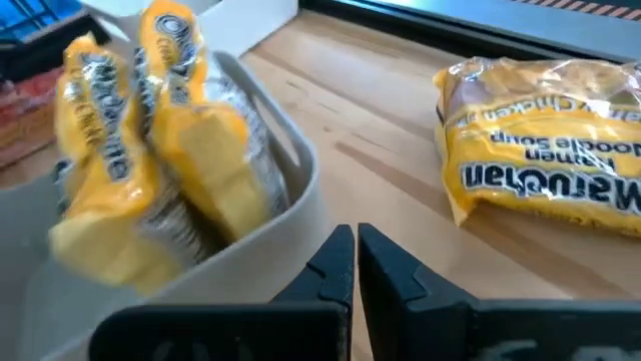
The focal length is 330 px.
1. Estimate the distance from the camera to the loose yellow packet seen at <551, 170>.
15.6 centimeters.
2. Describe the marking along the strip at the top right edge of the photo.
Diagonal stripes
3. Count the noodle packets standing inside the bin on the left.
Two
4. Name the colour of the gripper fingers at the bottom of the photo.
Black
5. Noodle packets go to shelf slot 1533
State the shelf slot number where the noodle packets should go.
1533
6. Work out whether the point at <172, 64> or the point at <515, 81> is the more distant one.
The point at <515, 81>.
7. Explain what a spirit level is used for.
A spirit level is used to check whether a surface is perfectly horizontal or vertical.
